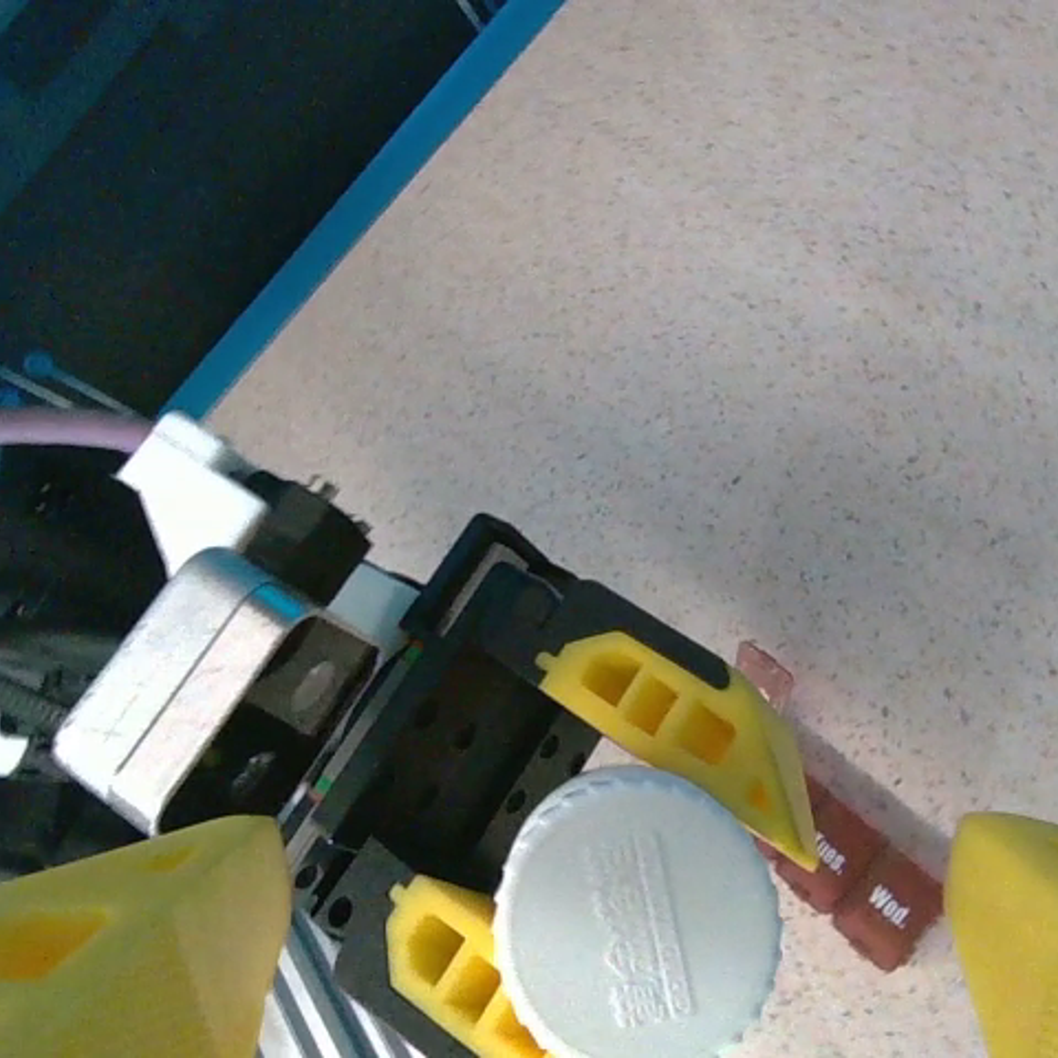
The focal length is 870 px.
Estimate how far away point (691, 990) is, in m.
0.12
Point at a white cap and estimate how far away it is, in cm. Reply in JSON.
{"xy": [635, 931], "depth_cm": 12.2}
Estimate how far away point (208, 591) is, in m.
0.14
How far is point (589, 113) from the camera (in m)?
0.60
